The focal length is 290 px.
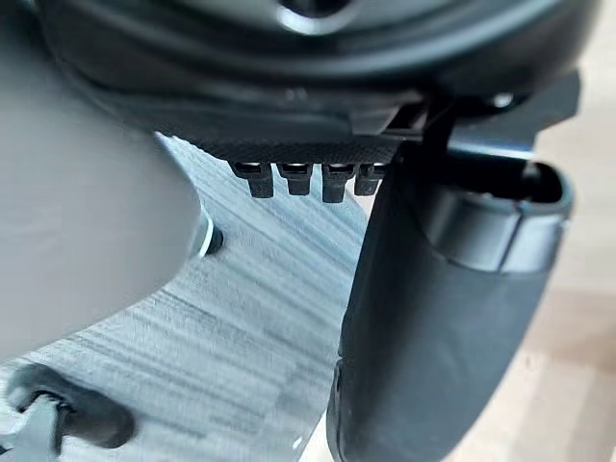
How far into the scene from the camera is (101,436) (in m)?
0.440

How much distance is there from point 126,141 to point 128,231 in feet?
0.106

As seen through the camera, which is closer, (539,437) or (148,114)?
(148,114)

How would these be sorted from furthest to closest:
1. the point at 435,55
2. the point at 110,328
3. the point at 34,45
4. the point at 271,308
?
the point at 271,308 > the point at 110,328 > the point at 34,45 > the point at 435,55

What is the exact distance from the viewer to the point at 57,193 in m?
0.079

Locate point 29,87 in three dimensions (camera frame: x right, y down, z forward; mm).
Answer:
(-66, -36, 63)

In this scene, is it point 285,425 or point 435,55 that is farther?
point 285,425

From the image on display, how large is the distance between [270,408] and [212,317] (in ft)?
0.748

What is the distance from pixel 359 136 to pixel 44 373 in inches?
23.67

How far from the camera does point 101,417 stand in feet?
1.447

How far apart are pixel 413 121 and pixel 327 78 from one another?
0.059 feet

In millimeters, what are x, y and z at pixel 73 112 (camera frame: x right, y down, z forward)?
(-64, -34, 74)

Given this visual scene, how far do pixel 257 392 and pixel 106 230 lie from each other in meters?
0.564

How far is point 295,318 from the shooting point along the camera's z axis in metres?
0.604

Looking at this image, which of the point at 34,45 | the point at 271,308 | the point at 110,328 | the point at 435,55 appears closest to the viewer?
the point at 435,55

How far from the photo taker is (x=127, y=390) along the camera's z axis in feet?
1.578

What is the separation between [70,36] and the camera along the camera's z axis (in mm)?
42

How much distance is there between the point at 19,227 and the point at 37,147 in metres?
0.022

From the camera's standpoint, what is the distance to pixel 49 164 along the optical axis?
0.242 ft

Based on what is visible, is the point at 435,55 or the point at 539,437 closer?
the point at 435,55

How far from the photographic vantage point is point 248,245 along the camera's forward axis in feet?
1.843

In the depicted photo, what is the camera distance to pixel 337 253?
646mm

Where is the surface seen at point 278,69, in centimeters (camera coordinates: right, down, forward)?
(-0.6, -2.6, 4.2)
